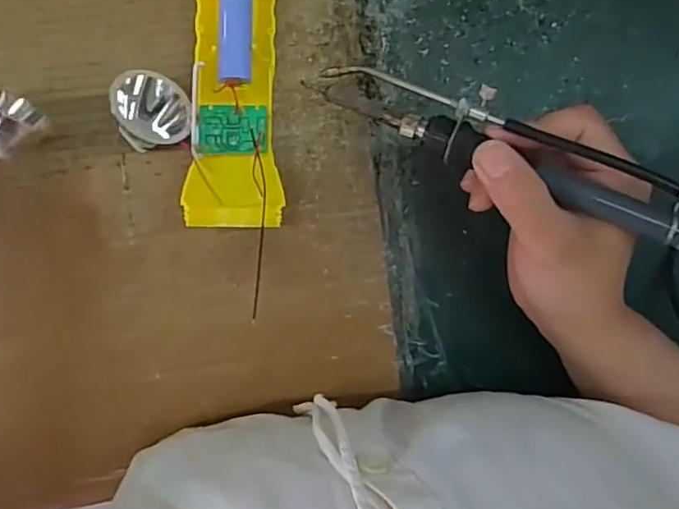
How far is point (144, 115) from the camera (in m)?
0.297
